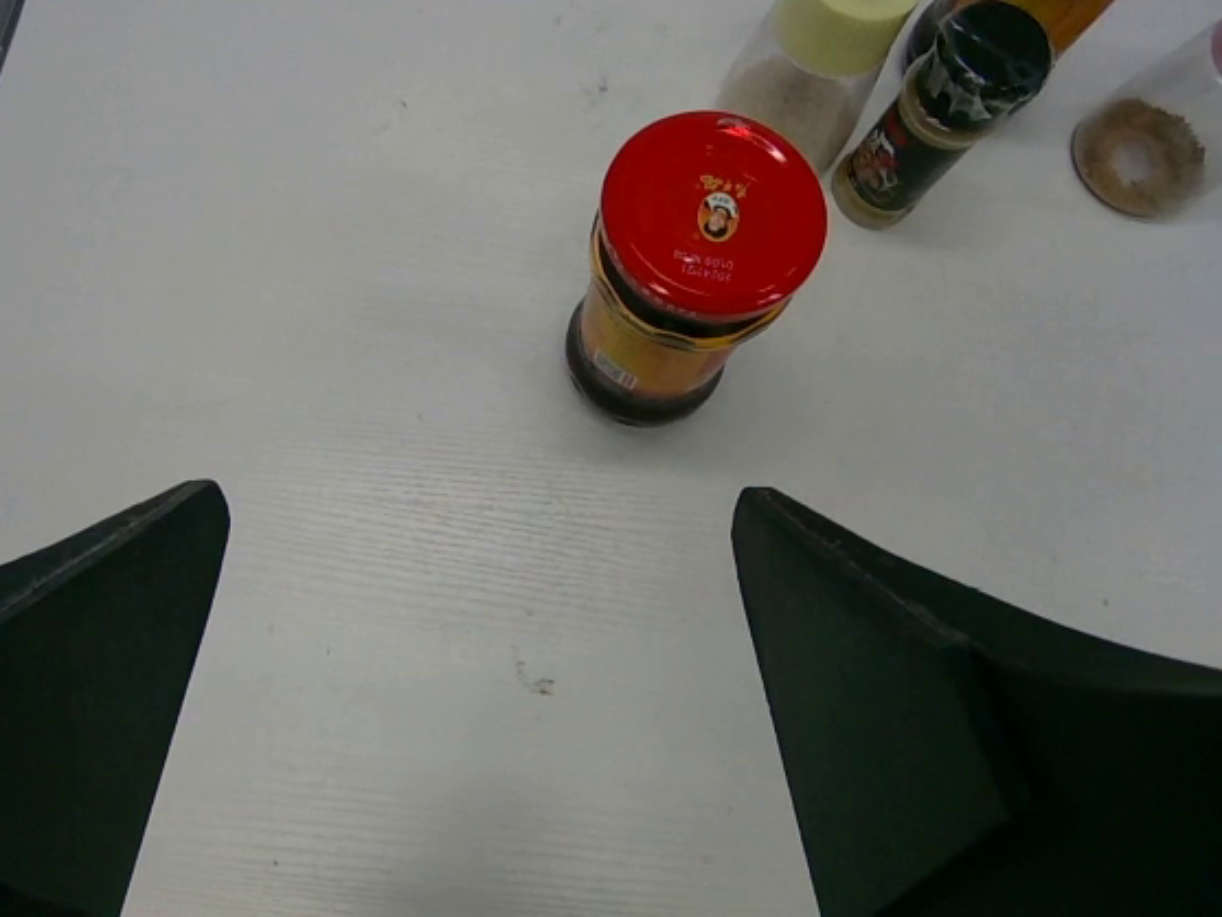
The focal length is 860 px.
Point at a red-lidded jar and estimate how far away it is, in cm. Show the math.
Position in the image: (711, 213)
Edge pixels: (601, 205), (764, 328)
Span in pixels = √((764 - 601)² + (328 - 205)²) = 204 px
Real span ≈ 5.9 cm
Distance = focal length · real span / span in pixels = 860 · 5.9 / 204 = 24.9 cm
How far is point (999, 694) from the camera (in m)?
0.072
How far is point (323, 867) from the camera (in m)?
0.310
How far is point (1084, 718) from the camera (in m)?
0.062
